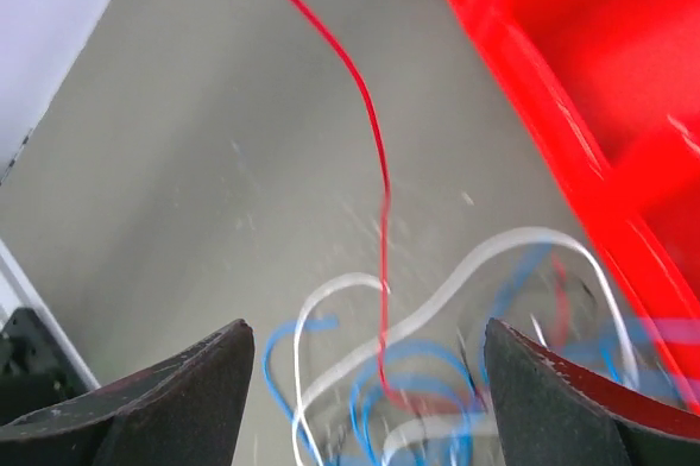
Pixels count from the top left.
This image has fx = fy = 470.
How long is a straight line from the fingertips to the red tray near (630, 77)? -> ~0.207 m.
